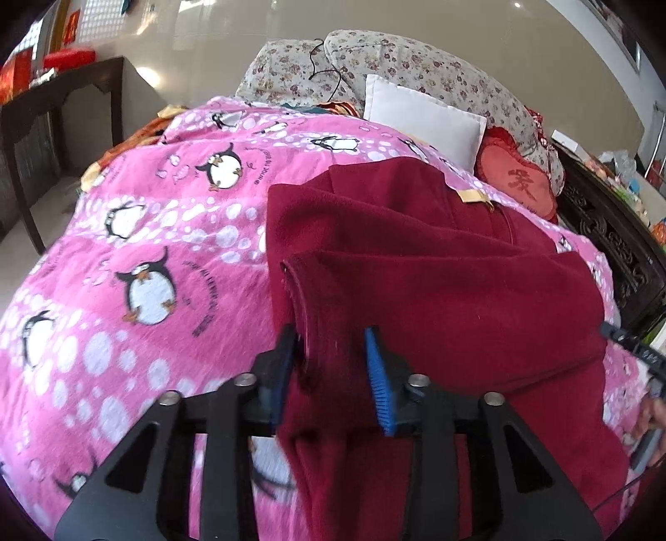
Q: I'd like the distance from the camera to point <291, 222>. Measure in centimeters. Digits only.
A: 15.1
Q: i need the depth for point <404, 230>
Measure in centimeters. Digits only.
A: 16.7
Q: Do you think point <252, 421> or point <461, 220> is closer to the camera?
A: point <252, 421>
Q: Which is the far one, point <348, 100> or point <406, 137>?
A: point <348, 100>
Q: Depth estimate for point <242, 300>, please. Measure in centimeters. Digits only.
A: 14.7
Q: How far would I have to move to get from point <348, 100> to point <404, 230> in a straight line? Measure in centimeters. Digits only.
A: 69.9
